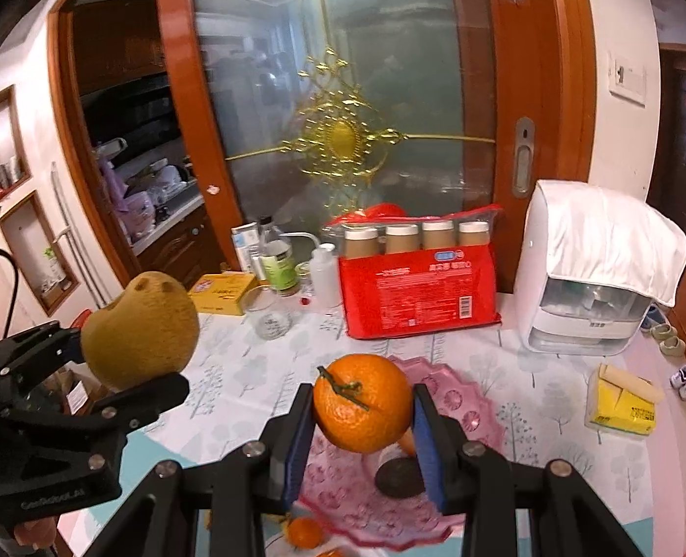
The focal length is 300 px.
Seen from the camera, the point at x=249, y=311 lies at a depth of 57.5 cm.
Between the point at x=344, y=339 and the point at x=559, y=407, the distance is 41.6 cm.
Straight-line distance, the point at x=249, y=311 to the point at x=309, y=400: 50.3 cm.
Of the point at x=467, y=428 and the point at x=309, y=400, the one nearer the lens is the point at x=309, y=400.
Along the camera's viewing axis, the point at x=471, y=102 is 45.0 cm out.
